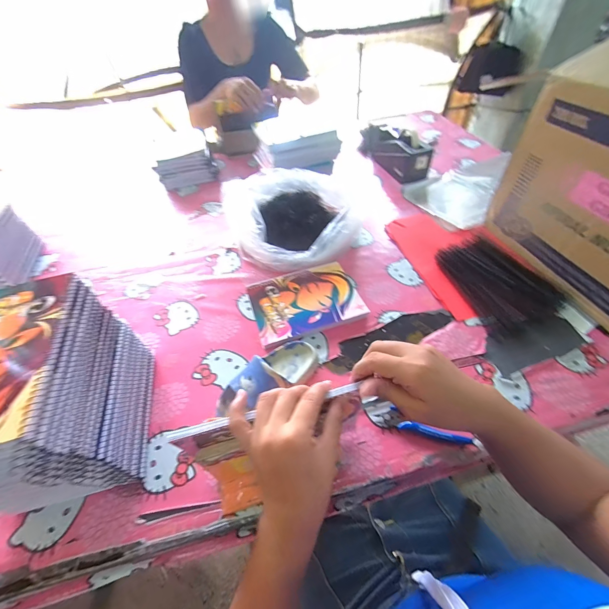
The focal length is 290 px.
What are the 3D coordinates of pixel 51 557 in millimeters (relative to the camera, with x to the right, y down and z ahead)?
(-292, 292, 338)

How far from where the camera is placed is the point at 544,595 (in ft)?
0.762

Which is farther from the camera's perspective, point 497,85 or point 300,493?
point 497,85

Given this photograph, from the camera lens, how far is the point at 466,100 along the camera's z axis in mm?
2018

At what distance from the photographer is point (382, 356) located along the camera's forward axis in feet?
0.900

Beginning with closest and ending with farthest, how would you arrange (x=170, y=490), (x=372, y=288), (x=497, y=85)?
1. (x=170, y=490)
2. (x=372, y=288)
3. (x=497, y=85)

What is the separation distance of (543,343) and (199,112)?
52.98 inches

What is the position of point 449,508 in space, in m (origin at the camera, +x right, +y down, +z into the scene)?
(0.236, 0.332, 0.476)

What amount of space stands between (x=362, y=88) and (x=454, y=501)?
1.946 m

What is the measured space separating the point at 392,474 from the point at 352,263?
1.366ft

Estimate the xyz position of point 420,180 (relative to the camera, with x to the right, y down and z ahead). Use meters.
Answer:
(0.339, -0.364, 0.858)

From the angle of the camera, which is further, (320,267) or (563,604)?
(320,267)

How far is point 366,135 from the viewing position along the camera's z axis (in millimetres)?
1023

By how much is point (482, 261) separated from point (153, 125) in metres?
1.691

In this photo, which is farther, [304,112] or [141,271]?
[304,112]

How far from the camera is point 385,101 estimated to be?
171.3 cm

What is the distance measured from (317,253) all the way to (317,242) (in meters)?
0.024

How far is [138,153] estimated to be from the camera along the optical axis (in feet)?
5.185

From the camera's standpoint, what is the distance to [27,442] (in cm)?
23.0

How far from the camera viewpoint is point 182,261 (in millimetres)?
679

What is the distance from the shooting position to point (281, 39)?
1.134 metres

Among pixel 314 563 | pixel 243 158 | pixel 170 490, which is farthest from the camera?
pixel 243 158

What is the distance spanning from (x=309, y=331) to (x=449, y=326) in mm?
249
